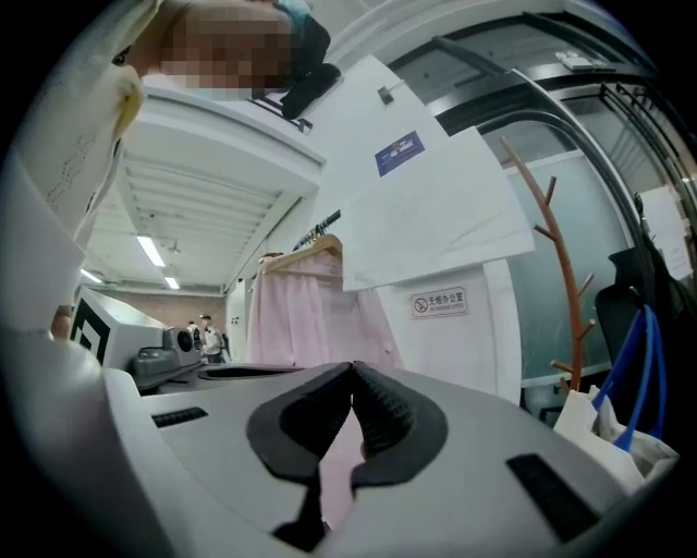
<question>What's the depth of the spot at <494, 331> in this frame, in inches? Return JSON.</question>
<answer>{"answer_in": 19.3}</answer>
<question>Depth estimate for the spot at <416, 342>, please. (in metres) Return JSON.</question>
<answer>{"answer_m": 0.715}</answer>
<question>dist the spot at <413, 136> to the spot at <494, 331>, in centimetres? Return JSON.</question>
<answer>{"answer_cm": 106.7}</answer>
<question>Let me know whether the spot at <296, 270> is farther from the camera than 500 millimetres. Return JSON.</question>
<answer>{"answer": false}</answer>
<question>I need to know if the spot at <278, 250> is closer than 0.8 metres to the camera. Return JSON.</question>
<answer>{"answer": false}</answer>
